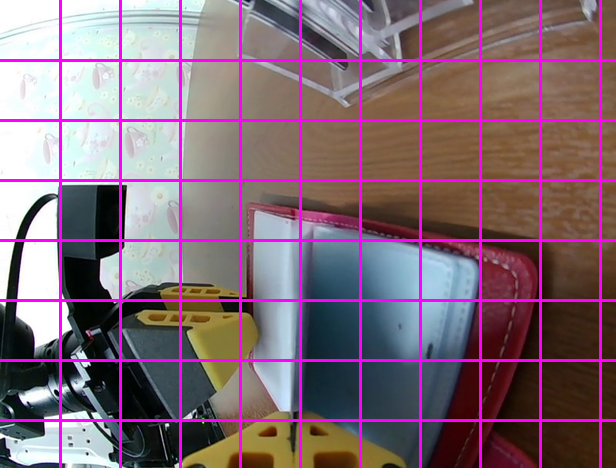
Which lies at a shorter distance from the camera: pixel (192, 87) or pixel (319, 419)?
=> pixel (319, 419)
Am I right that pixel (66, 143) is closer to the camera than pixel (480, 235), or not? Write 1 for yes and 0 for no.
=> 0
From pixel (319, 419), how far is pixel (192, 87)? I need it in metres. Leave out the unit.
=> 0.557
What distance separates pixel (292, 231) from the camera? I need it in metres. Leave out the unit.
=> 0.127
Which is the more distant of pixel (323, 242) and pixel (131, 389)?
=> pixel (131, 389)
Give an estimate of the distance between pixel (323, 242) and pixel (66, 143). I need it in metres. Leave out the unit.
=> 0.652
